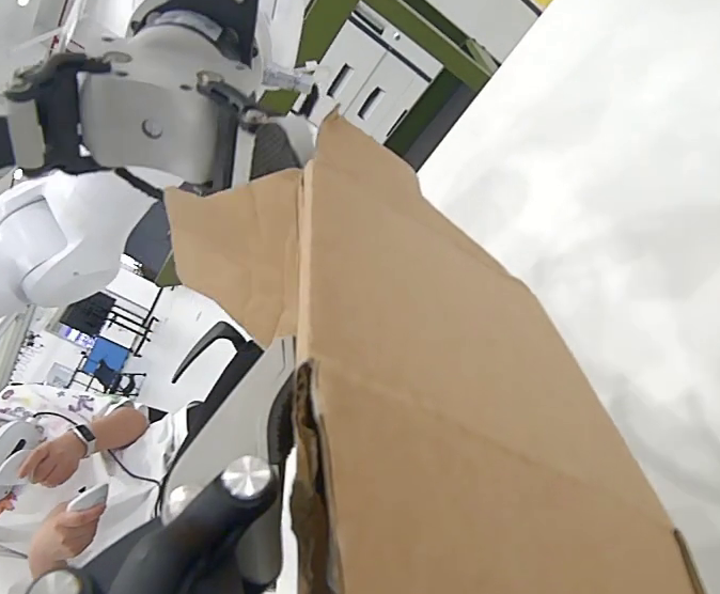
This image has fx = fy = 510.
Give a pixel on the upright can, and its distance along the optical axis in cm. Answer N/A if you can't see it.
N/A
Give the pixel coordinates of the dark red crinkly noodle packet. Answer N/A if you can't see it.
N/A
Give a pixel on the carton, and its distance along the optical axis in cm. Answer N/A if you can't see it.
(x=467, y=477), 7.1 centimetres
